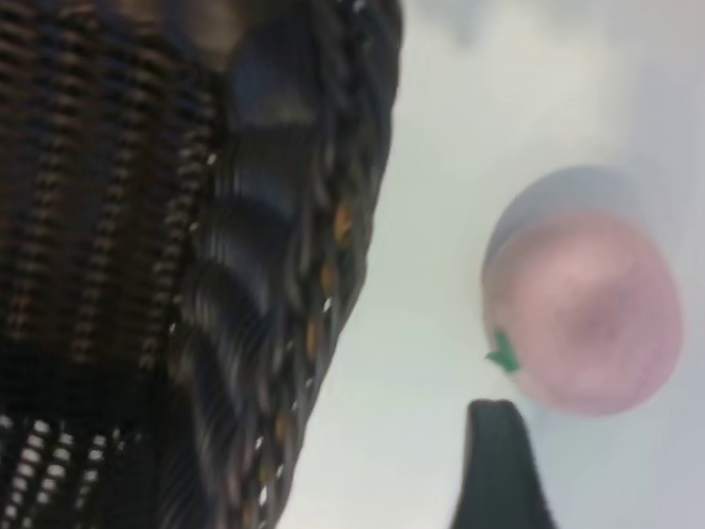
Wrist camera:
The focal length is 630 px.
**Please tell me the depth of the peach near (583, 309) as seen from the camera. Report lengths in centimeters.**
21.1 centimeters or so.

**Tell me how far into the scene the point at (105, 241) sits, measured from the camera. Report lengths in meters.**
Roughly 0.222 meters from the viewpoint.

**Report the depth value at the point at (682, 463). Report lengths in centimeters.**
Looks like 26.9 centimeters.

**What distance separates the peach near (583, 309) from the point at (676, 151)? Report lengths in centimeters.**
Just about 8.7 centimeters.

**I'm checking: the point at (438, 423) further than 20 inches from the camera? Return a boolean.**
False

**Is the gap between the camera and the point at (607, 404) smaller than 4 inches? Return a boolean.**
False

